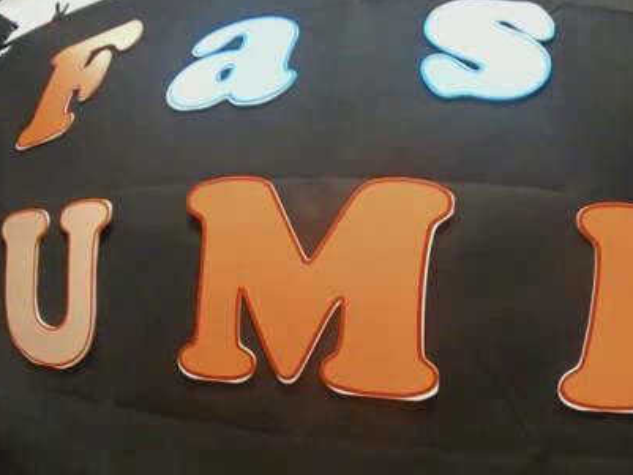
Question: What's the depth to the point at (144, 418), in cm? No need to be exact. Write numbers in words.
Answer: Seventy centimetres.

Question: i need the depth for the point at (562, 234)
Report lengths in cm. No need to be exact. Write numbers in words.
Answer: Fifty-seven centimetres.

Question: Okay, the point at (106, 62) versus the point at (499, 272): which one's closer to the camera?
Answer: The point at (499, 272).

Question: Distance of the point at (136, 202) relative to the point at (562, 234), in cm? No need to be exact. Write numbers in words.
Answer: Sixty-one centimetres.

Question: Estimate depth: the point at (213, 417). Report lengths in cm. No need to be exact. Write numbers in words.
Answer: Sixty-seven centimetres.

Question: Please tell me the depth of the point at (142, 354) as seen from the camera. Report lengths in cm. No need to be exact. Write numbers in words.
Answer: Seventy-one centimetres.

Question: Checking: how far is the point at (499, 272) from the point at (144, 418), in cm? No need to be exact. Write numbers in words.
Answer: Fifty-seven centimetres.

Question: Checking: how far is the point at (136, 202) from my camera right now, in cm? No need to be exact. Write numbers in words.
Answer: Seventy-six centimetres.

